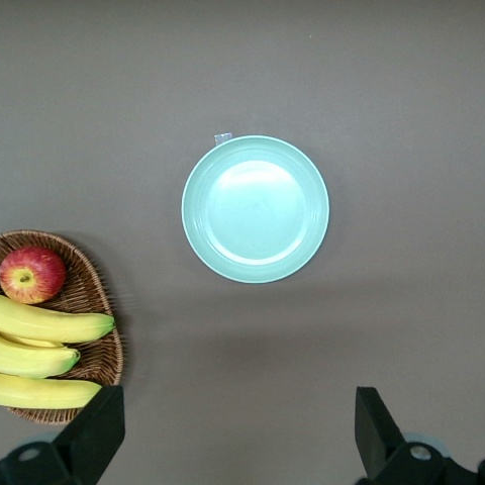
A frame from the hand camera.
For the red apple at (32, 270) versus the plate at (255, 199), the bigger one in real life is the plate.
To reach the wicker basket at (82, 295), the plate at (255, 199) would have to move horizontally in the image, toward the left.
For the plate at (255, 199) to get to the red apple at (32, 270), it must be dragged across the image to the left.
